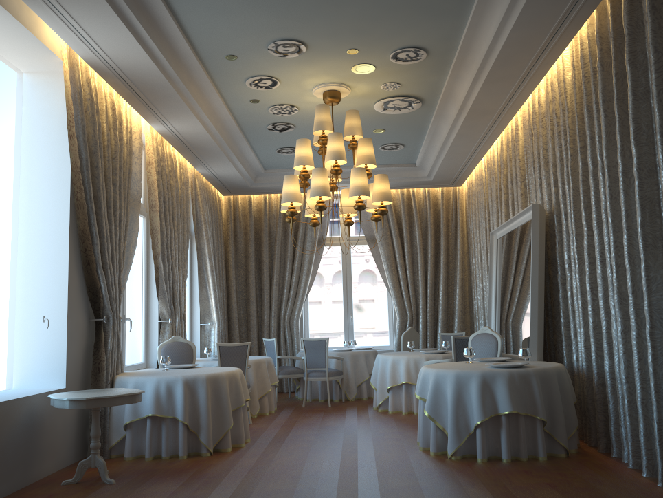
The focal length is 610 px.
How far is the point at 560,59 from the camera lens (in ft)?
22.5

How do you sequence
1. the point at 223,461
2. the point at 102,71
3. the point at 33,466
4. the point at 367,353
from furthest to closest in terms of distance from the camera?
the point at 367,353
the point at 102,71
the point at 223,461
the point at 33,466

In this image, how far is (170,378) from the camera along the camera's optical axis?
20.8 ft

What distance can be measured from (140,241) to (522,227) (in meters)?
5.45

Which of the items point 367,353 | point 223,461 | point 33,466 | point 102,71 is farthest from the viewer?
point 367,353

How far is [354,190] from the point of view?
707cm

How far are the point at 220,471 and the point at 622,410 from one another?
3692 mm

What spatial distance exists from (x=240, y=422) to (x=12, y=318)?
2.59 meters

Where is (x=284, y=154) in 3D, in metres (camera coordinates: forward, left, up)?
(10.69, 0.83, 1.66)

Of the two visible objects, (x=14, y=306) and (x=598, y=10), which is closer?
(x=598, y=10)

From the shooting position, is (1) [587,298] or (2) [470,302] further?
(2) [470,302]

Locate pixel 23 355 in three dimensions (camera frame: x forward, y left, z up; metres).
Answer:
(6.10, 3.08, -1.07)

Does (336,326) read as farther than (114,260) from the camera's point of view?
Yes

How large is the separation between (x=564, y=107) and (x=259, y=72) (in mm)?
3533

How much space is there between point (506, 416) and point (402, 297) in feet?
21.8

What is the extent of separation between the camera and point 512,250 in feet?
26.8

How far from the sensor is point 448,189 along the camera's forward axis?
12.8 meters

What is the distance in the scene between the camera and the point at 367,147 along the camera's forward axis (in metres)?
7.48

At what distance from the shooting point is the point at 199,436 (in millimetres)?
6326

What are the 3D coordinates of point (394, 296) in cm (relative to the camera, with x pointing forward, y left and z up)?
(1221, -125, -94)

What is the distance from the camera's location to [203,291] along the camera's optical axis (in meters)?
11.2

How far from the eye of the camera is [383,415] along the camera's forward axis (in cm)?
869

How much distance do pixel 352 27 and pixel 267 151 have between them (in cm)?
455
